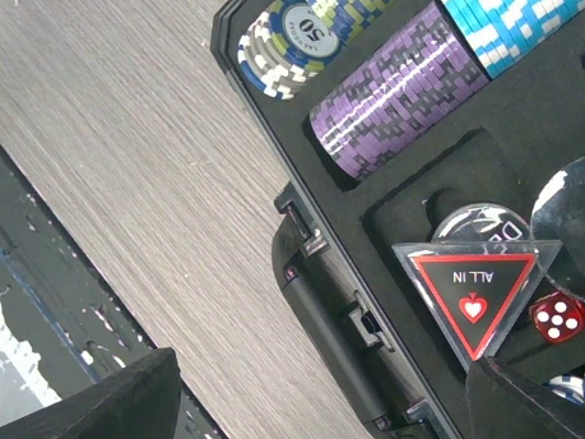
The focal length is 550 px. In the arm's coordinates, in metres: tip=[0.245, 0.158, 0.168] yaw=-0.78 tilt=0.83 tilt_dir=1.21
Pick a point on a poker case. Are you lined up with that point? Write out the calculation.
Poker case: pixel (528, 124)
Going straight down, the gripper lands at: (423, 309)
Gap right in the picture: about 0.042 m
Gap up in the picture: about 0.077 m
Picture right, in the arm's axes = (cos(yaw), sin(yaw)) = (cos(-0.78), sin(-0.78)) = (0.711, -0.703)
Picture up, in the arm's axes = (-sin(yaw), cos(yaw)) = (0.703, 0.711)
Move = gap right * picture right + gap up * picture up = 0.042 * (0.711, -0.703) + 0.077 * (0.703, 0.711) = (0.084, 0.025) m
Target = tip + move = (0.245, 0.158) + (0.084, 0.025) = (0.329, 0.183) m
Length of the move = sqrt(0.084^2 + 0.025^2) = 0.088 m
Lined up (within 0.02 m)? 0.088 >= 0.02, so no
